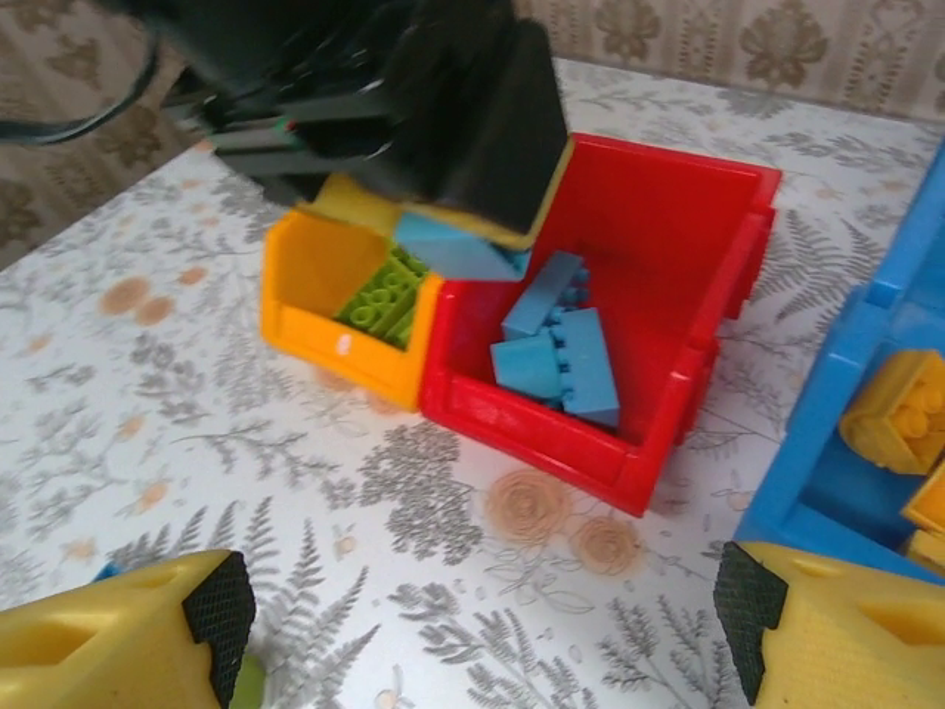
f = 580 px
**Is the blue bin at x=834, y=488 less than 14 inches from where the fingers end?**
yep

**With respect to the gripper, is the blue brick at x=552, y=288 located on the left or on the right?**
right

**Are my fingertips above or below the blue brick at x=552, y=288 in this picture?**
below

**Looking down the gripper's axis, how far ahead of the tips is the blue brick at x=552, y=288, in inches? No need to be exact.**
9 inches

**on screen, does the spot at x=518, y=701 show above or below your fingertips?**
below

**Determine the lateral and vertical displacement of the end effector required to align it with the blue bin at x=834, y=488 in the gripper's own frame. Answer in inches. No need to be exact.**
right: 6 inches; down: 4 inches

